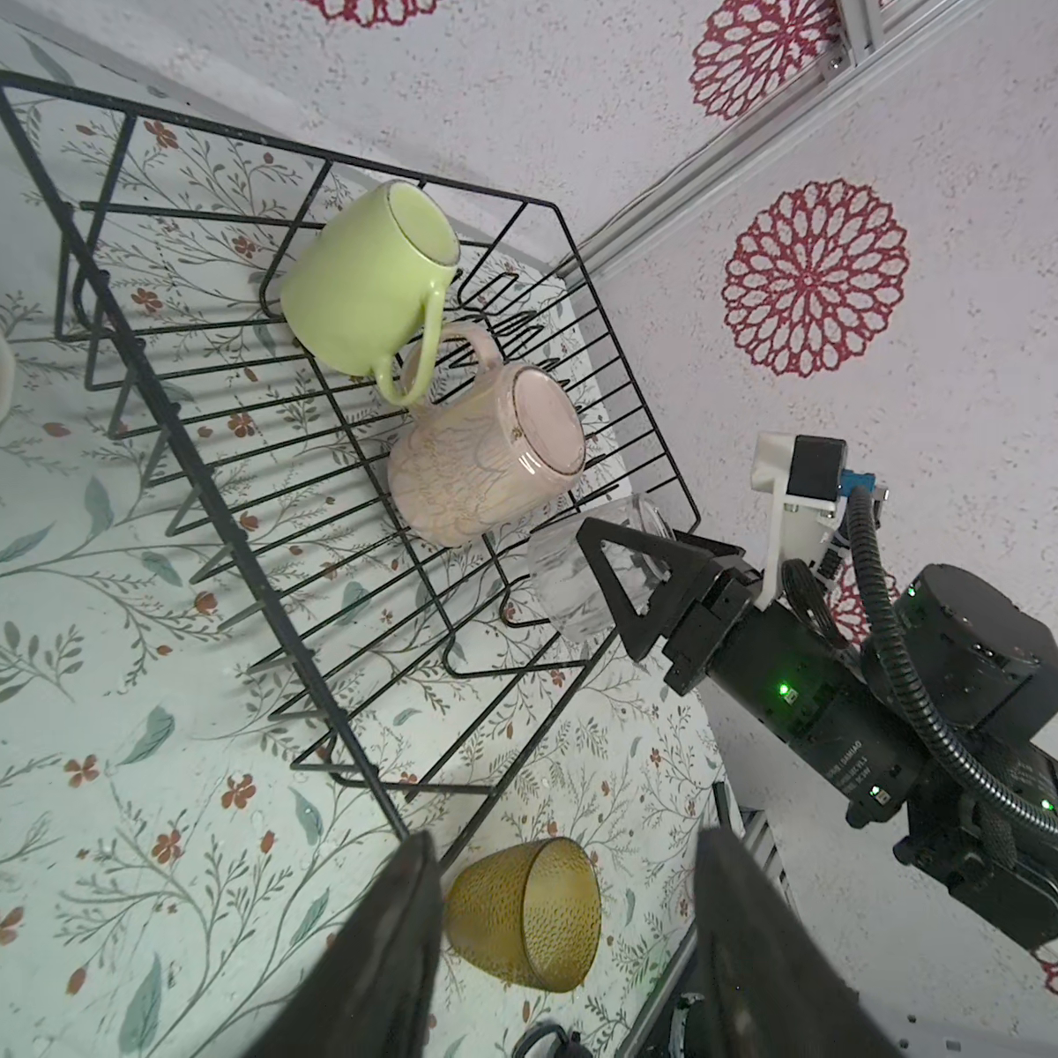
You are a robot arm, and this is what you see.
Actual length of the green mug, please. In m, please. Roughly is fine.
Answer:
Probably 0.12m.
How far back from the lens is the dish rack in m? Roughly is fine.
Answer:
Roughly 0.36m.
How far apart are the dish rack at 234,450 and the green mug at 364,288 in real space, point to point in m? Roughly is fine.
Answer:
Straight line: 0.12m.
